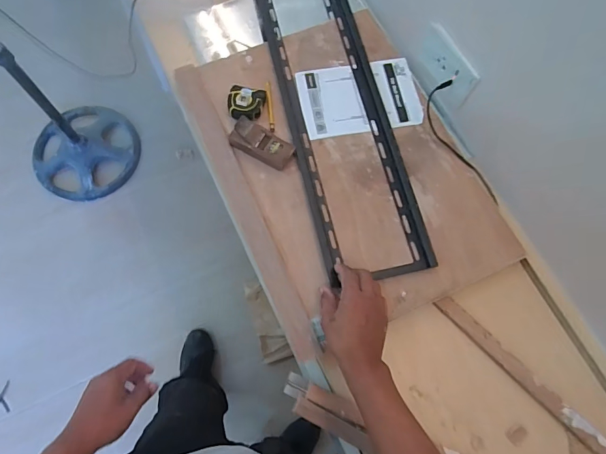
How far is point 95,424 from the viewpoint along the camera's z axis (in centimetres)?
46.0

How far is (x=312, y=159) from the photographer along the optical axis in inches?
26.36

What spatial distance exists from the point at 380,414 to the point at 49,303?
1.383 metres

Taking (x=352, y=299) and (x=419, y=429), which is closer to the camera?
(x=419, y=429)

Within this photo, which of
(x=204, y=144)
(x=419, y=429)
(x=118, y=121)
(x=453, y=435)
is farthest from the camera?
(x=118, y=121)

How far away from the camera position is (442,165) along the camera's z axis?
678 millimetres

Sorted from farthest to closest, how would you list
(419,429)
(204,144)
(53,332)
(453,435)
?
(53,332) > (204,144) > (453,435) > (419,429)

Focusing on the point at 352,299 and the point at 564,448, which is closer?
the point at 352,299

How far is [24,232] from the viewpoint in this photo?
1431mm

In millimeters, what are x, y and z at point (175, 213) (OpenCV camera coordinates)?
(-497, -53, 1521)

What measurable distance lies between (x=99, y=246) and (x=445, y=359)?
1330 millimetres

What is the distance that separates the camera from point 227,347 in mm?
1368

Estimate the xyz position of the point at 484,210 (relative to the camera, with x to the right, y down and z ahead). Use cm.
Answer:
(28.7, -2.6, 65.2)

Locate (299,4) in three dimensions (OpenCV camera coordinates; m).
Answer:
(-0.007, -0.434, 0.787)

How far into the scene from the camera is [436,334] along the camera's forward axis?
61.5cm

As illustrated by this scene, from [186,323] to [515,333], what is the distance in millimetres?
1103

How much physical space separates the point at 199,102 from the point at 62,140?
1.101m

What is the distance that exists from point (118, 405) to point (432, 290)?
0.467 meters

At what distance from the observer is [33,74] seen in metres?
1.383

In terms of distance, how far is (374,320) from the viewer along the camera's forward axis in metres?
0.526

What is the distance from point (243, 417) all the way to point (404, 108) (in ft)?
3.573

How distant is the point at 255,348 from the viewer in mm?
1338
